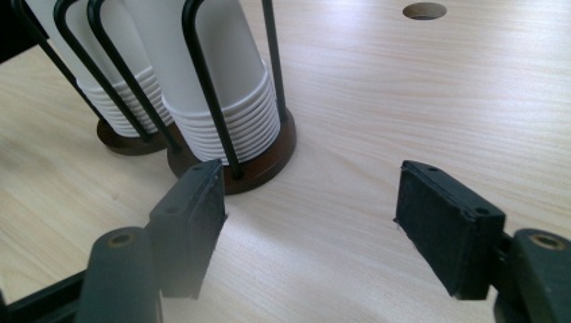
Comparing how far the spot at (546, 193) and the spot at (189, 233) are from the camera, the farther is the spot at (546, 193).
Given the spot at (187, 136) and the spot at (532, 240), the farther one from the lens is the spot at (187, 136).
In this image, the depth of the spot at (232, 112) is roughly 7 inches.
The segment joining the spot at (284, 139) and the spot at (334, 50) has a length of 6 inches.
The spot at (546, 193) lies at a distance from the spot at (189, 233) of about 9 inches.
The estimated depth of the spot at (284, 139) from the camera is 9 inches.
The spot at (187, 136) lies at a distance from the spot at (532, 240) of about 8 inches.
The camera sees the spot at (334, 50) at a depth of 13 inches.
